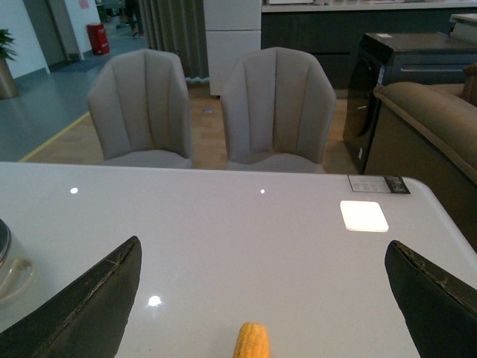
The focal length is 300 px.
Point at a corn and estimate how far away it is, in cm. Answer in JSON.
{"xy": [252, 344], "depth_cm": 35.3}
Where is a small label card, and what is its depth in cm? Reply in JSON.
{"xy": [393, 184], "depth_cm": 74.6}
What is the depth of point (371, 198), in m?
0.702
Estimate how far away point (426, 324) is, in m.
0.081
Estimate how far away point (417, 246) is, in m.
0.572
